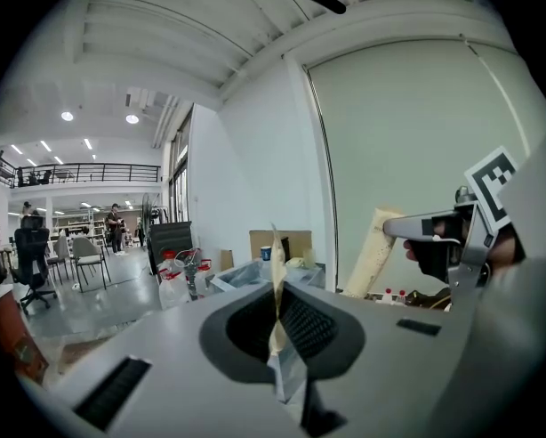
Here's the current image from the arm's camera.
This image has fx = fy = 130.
Locate a pale strip with one point. Answer in JSON. -> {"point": [372, 252]}
How far away does pixel (252,225) sit from the point where this was shot? In metres, please. Answer in JSON. -> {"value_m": 1.210}
